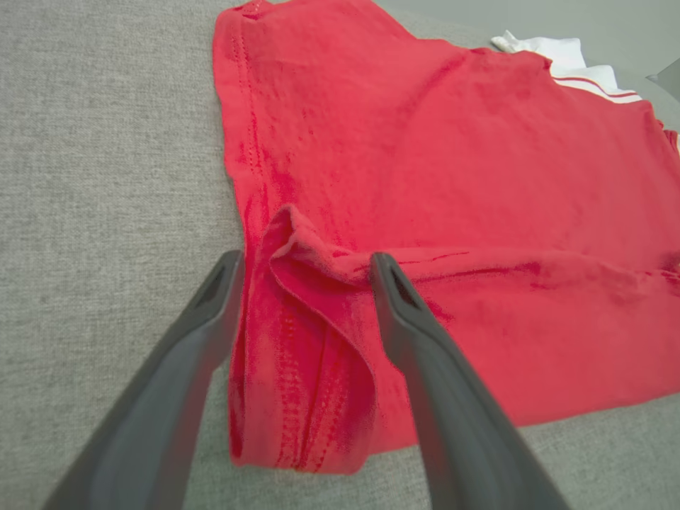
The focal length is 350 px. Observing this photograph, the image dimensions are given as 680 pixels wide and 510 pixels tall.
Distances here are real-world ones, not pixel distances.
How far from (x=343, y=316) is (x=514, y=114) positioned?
20.1 cm

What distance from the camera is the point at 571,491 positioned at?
15.6 centimetres

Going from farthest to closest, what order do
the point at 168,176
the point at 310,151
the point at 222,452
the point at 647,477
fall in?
the point at 647,477 → the point at 310,151 → the point at 168,176 → the point at 222,452

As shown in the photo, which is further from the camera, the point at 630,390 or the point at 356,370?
the point at 630,390

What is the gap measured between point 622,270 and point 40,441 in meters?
0.273

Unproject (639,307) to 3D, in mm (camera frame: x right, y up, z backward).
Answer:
(172, -30, -214)

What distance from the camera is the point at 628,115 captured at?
0.319 m

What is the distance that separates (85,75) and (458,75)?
218mm

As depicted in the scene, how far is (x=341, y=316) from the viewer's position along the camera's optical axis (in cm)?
13.1

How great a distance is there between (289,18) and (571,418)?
0.784 feet

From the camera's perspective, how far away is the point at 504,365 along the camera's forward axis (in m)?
0.159

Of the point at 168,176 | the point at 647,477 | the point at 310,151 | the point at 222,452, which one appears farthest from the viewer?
the point at 647,477

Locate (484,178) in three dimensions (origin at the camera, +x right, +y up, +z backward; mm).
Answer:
(81, 44, -203)

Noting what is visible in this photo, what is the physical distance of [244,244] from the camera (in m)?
0.128

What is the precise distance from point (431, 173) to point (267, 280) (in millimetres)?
111

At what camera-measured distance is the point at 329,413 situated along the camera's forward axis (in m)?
0.116

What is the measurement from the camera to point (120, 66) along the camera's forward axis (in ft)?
0.461

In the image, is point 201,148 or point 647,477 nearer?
point 201,148

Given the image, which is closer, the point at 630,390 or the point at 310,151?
the point at 310,151

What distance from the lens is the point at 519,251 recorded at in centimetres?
17.7

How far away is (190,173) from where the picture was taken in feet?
0.440

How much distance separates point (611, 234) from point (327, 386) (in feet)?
0.717

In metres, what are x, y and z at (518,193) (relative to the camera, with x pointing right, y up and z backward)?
(0.103, 0.036, -0.210)
